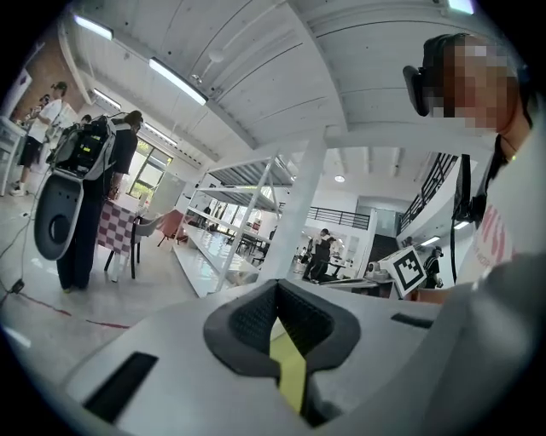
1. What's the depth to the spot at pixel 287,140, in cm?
220.2cm.
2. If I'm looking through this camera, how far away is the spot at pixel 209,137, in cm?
307.5cm.
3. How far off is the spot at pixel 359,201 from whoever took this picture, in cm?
712.7cm.
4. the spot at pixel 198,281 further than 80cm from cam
Yep.
